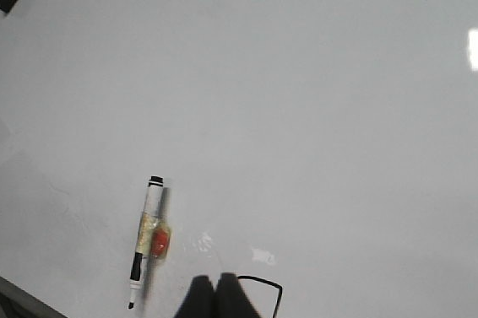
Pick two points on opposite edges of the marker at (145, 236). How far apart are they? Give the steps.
Physical size: about 13.6 cm
Endpoints: (130, 308), (158, 177)
Size in pixels = sqrt((158 - 130)^2 + (308 - 177)^2) = 134 px
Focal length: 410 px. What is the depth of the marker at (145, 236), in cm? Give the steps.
Depth = focal length * physical size / size in pixels = 410 * 13.6 / 134 = 41.6 cm
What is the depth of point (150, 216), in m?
0.422
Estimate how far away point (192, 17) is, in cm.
45.9
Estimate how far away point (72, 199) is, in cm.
54.0
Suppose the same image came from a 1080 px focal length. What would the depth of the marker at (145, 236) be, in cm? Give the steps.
Depth = focal length * physical size / size in pixels = 1080 * 13.6 / 134 = 109.6 cm
